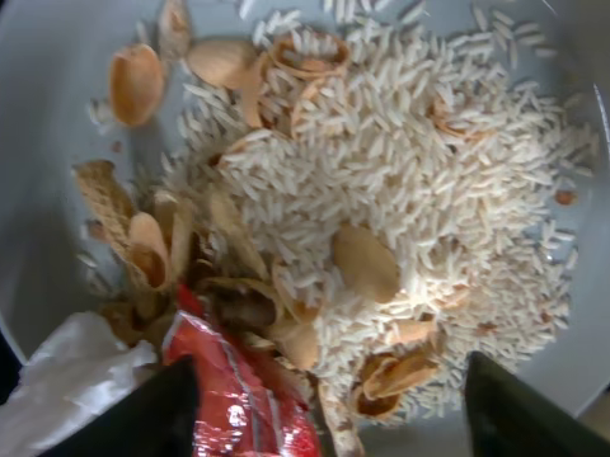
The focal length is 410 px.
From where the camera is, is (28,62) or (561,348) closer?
(28,62)

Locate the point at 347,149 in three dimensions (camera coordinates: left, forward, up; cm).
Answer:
(-1.1, 10.4, 2.0)

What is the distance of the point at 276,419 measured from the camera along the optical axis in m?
0.099

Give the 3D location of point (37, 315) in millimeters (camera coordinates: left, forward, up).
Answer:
(74, 120, -24)

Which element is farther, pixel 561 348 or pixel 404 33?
pixel 561 348

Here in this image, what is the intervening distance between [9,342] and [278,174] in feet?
0.281

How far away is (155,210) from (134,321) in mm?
33

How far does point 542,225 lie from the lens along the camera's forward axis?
121mm

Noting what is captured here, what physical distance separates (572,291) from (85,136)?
153mm

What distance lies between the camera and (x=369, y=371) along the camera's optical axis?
5.03 inches

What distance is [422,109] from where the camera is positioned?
10.5 centimetres

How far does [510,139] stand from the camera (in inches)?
4.26

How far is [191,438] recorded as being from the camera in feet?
0.299

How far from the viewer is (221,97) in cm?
10.8

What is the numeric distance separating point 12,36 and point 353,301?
99mm

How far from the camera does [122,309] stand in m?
0.126

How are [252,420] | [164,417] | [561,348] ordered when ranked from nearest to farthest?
[164,417]
[252,420]
[561,348]
